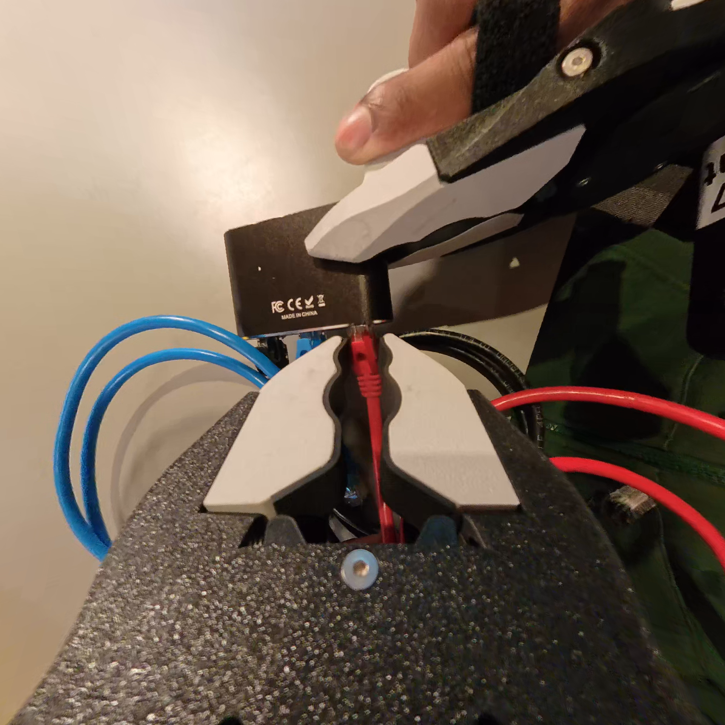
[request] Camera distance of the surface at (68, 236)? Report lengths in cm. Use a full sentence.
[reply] From where the picture was taken, the surface at (68, 236) is about 22.5 cm away.
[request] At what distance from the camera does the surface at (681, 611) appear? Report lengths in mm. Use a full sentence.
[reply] Relative to the camera, the surface at (681, 611) sits at a depth of 176 mm.
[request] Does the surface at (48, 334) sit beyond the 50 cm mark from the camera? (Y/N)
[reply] N
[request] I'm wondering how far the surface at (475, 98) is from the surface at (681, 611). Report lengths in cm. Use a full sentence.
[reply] The segment joining the surface at (681, 611) and the surface at (475, 98) has a length of 28.1 cm.
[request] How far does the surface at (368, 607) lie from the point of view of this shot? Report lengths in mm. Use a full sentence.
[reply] In camera coordinates, the surface at (368, 607) has a depth of 45 mm.
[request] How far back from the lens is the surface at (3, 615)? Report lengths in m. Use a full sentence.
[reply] The surface at (3, 615) has a depth from the camera of 0.185 m.
